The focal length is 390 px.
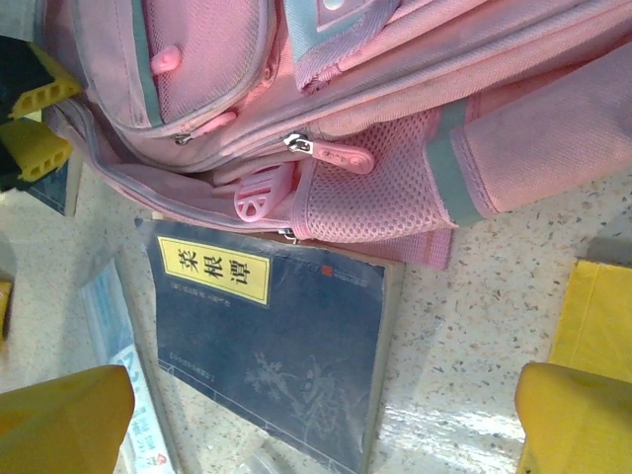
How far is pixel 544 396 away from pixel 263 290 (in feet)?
0.589

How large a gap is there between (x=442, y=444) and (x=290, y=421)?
9.2 cm

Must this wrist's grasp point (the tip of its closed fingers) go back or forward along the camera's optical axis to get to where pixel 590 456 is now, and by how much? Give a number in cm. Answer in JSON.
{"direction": "back", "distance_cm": 2.3}

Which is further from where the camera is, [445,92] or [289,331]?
[289,331]

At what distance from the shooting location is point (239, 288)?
0.827 feet

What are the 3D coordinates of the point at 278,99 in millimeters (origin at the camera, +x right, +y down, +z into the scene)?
(-20, -72, 197)

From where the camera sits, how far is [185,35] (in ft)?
0.713

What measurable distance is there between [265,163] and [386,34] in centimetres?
9.5

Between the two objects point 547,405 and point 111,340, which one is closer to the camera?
point 547,405

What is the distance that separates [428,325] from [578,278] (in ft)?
0.236

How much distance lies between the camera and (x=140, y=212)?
33.9 cm

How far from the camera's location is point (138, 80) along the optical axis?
232mm

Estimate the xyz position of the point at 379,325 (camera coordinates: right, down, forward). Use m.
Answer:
(0.032, 0.044, 0.200)

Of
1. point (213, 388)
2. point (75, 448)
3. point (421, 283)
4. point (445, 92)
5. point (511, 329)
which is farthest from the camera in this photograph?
point (213, 388)

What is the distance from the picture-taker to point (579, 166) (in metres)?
0.126

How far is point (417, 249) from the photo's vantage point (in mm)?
201

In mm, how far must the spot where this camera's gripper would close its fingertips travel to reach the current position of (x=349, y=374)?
127

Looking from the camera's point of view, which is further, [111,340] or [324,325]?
[111,340]

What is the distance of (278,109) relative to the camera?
0.194m

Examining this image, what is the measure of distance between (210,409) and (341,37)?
10.47 inches

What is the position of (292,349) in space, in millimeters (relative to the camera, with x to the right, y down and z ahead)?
(-15, 65, 234)

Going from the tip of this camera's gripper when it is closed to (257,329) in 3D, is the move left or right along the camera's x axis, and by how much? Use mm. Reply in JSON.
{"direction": "left", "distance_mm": 40}

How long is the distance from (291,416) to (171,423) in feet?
0.456

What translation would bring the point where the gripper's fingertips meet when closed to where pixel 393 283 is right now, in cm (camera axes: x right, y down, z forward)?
(3.8, -1.3, 10.6)

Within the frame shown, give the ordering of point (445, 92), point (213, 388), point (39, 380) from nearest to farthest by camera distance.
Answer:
point (445, 92) → point (213, 388) → point (39, 380)

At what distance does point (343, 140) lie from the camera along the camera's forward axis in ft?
0.602

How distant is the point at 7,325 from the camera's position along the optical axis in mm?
513
